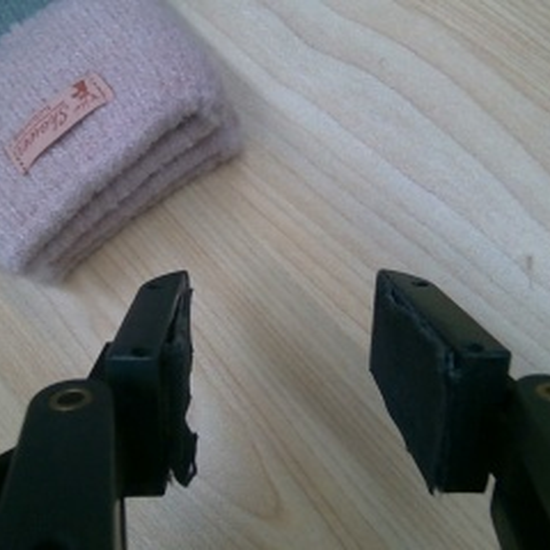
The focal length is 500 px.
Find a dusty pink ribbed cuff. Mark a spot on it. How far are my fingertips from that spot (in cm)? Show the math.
Where the fingertips would meet: pixel (279, 303), depth ≈ 11.2 cm
Dusty pink ribbed cuff: pixel (156, 136), depth ≈ 12.9 cm
Forward = object depth − fingertip depth = 12.9 − 11.2 = 1.7 cm
Right of the fingertips ≈ -3.0 cm
Down from the fingertips ≈ -4.2 cm
Total distance = √(forward² + right² + down²) = √(1.7² + (-3.0)² + (-4.2)²) = 5.4 cm
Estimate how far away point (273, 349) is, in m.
0.15
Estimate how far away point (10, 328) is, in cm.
15.8
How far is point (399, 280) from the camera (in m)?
0.10
